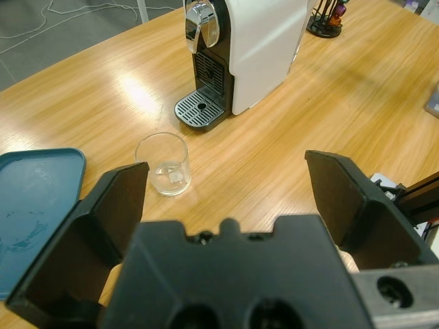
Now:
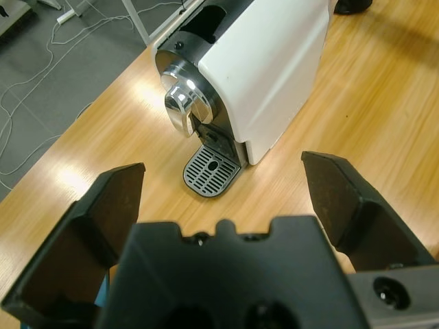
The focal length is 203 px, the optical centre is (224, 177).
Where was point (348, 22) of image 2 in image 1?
[320, 42]
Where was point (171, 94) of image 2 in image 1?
[195, 8]
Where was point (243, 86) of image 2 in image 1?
[246, 19]
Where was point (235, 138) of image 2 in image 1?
[229, 67]
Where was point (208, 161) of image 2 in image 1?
[198, 102]
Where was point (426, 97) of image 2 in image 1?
[364, 99]
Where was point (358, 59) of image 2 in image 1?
[322, 66]
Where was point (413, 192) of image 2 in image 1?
[345, 153]
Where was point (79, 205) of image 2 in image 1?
on the gripper
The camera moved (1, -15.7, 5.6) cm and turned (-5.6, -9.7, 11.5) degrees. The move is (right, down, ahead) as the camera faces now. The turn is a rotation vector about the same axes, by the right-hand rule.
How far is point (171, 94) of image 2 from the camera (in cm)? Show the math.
Match in image 1: (195, 8)
Lens distortion: small
Corrected for the turn = (195, 8) rotated by (5.6, 9.7, -11.5) degrees = (191, -17)
Disparity in y = -17 - 94 = -111 px
Pixels from centre = -17 - 177 = -194 px
Depth = (focal length × move down - pixels from centre × move ahead) / disparity = (203 × (-15.7) - (-194) × 5.6) / (-111) = (-3187.1 - (-1086.4)) / (-111) = -2100.7 / (-111) = 18.9 cm
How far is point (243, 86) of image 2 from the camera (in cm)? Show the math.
Match in image 1: (246, 19)
Lens distortion: small
Corrected for the turn = (246, 19) rotated by (5.6, 9.7, -11.5) degrees = (247, -24)
Disparity in y = -24 - 86 = -110 px
Pixels from centre = -24 - 177 = -201 px
Depth = (focal length × move down - pixels from centre × move ahead) / disparity = (203 × (-15.7) - (-201) × 5.6) / (-110) = (-3187.1 - (-1125.6)) / (-110) = -2061.5 / (-110) = 18.7 cm
